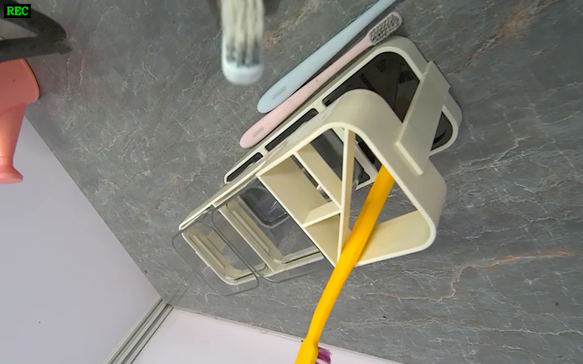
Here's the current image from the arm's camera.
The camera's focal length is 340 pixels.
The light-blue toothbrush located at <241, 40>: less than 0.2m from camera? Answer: Yes.
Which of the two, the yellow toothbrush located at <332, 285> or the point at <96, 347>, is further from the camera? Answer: The point at <96, 347>, by depth.
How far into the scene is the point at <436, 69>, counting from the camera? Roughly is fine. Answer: It's about 0.23m away.
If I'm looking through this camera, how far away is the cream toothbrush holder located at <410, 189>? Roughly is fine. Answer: The cream toothbrush holder located at <410, 189> sits about 0.17m away.
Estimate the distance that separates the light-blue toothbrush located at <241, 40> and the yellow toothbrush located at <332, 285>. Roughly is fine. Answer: Looks like 0.16m.
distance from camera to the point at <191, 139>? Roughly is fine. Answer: The depth is 0.39m.
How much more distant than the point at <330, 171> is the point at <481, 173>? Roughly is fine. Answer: Just about 0.07m.
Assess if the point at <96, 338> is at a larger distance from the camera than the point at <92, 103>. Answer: Yes.
